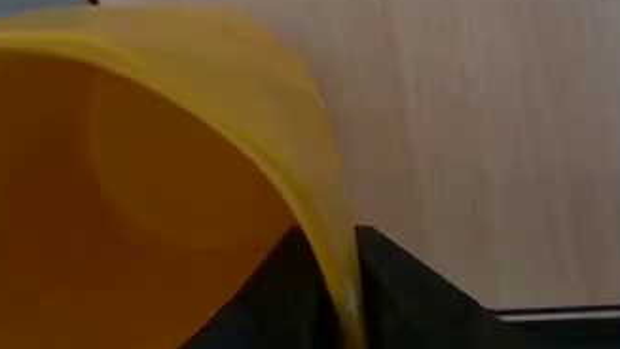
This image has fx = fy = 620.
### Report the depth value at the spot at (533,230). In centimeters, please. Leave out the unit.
16.5

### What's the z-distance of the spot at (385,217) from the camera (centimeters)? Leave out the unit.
17.6

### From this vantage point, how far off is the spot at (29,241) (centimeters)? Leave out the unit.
14.3

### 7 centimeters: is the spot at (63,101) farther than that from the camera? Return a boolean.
true

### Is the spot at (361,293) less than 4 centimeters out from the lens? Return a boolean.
false

